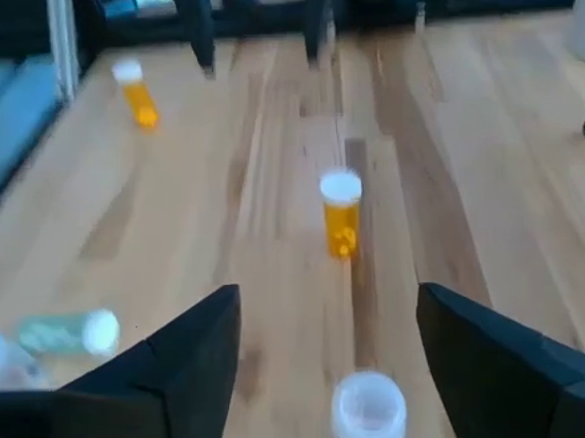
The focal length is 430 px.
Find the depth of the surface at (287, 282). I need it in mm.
About 297mm.
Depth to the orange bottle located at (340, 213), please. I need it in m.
It's 0.272m away.
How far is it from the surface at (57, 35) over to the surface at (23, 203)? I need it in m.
It's about 0.238m.
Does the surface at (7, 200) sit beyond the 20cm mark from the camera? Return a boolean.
True
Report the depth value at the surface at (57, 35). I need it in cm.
That's 50.9cm.
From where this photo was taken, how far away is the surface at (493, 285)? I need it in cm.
27.7cm.
